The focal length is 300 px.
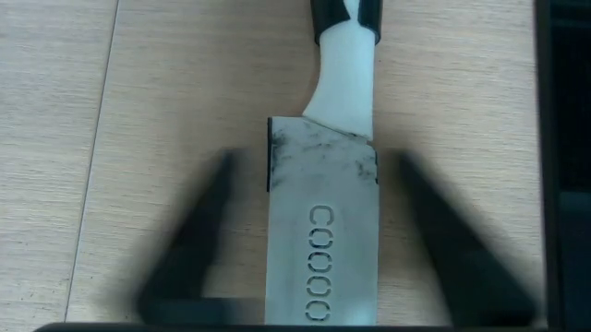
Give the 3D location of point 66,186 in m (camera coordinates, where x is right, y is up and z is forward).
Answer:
(-0.106, -0.010, 0.140)

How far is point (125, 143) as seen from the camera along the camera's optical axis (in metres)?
0.144

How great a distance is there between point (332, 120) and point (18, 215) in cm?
15.0

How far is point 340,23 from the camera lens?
129 millimetres

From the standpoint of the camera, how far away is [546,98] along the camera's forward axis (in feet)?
0.479

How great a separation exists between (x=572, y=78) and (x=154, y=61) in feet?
0.675

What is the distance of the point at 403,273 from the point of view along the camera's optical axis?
0.133 m

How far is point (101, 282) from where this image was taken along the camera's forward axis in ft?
0.442

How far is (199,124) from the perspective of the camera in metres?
0.146

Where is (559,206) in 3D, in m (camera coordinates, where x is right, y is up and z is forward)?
(0.125, -0.019, 0.139)

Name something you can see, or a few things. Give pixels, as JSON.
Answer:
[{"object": "knife", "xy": [321, 230]}]

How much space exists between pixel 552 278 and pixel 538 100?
85mm

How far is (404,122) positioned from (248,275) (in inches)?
4.01

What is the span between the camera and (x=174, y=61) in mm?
151

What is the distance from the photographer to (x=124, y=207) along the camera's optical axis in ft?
0.457
